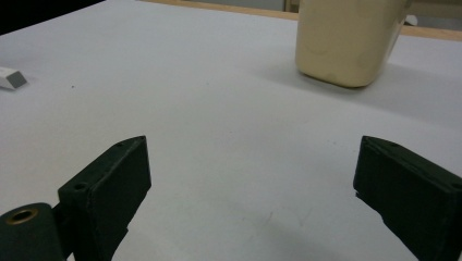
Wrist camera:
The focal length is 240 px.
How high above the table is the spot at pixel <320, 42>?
44 mm
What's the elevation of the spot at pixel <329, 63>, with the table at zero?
25 mm
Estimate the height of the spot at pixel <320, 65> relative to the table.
20 mm
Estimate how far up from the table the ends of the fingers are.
59 mm
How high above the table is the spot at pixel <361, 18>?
69 mm
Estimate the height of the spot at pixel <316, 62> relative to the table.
23 mm
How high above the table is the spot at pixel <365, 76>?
18 mm
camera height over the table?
141 mm
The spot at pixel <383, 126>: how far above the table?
0 mm
